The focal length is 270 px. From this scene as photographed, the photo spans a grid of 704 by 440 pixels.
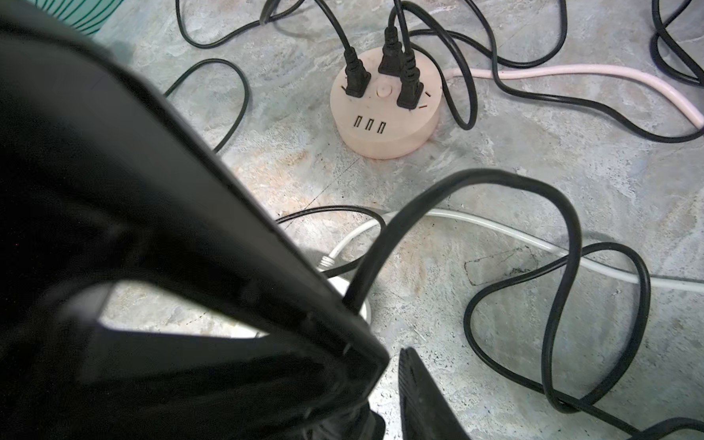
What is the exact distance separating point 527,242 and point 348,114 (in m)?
0.188

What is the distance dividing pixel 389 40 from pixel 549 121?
6.45 inches

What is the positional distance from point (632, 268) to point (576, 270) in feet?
0.133

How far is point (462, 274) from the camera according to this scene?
221 millimetres

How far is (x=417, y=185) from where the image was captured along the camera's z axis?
251 millimetres

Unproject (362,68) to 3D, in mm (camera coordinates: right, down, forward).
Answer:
(10, -131, 243)

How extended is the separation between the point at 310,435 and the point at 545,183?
248mm

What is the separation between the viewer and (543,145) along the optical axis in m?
0.240

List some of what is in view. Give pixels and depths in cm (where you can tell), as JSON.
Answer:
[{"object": "round peach hub", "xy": [385, 107], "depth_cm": 24.8}, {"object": "pink cable", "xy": [585, 69]}, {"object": "white cable", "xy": [502, 231]}]

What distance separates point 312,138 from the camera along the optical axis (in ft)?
0.948

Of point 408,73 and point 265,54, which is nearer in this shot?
point 408,73

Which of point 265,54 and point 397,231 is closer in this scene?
point 397,231

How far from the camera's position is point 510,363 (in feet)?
0.647

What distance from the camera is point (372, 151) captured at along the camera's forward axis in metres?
0.254

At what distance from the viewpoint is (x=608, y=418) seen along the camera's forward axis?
173 millimetres

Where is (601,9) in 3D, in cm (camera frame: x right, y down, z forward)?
(26.0, -20.5, 26.9)

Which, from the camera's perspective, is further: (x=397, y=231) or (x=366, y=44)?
(x=366, y=44)

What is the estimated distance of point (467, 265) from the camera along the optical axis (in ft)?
0.729
